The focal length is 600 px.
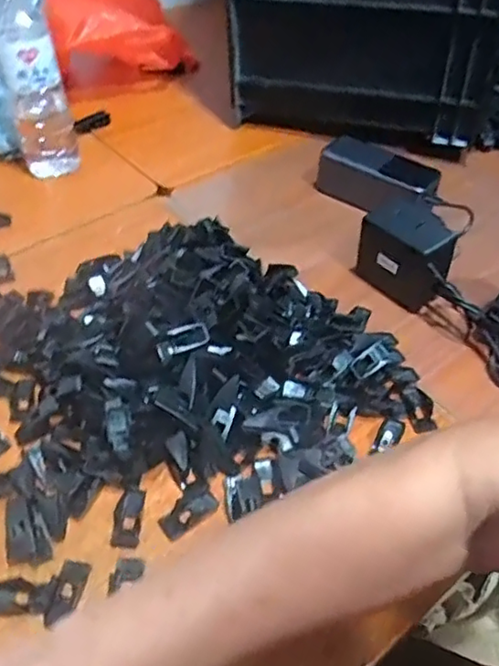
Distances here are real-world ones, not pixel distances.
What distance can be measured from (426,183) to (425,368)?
238 millimetres

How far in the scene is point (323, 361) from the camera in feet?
1.628

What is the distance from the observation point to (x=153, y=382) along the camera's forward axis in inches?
18.60

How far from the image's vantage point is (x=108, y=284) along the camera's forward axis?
57.4cm

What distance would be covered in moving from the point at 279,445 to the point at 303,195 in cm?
37.4

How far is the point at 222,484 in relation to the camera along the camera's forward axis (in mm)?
435

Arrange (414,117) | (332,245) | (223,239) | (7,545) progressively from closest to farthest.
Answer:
1. (7,545)
2. (223,239)
3. (332,245)
4. (414,117)

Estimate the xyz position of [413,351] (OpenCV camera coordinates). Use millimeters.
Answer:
(143, 16, 523)

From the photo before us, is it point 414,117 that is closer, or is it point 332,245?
point 332,245

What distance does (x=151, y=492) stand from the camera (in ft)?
1.415

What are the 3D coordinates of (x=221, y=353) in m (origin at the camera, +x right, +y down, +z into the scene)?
(-0.022, 0.017, 0.490)

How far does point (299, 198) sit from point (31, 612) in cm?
51.7

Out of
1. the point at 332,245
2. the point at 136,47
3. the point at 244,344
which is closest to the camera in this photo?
the point at 244,344

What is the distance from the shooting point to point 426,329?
555 mm

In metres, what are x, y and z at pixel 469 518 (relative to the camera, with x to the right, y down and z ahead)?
(0.103, 0.087, 0.278)

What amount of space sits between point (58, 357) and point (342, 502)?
0.287m

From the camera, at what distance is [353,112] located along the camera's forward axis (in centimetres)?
77.3

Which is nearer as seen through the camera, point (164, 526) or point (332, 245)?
point (164, 526)

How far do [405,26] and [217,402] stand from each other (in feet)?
1.611

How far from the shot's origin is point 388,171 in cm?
64.8

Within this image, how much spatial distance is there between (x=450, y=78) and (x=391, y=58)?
0.073 meters

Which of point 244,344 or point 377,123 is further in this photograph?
point 377,123

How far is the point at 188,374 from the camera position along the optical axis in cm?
46.1
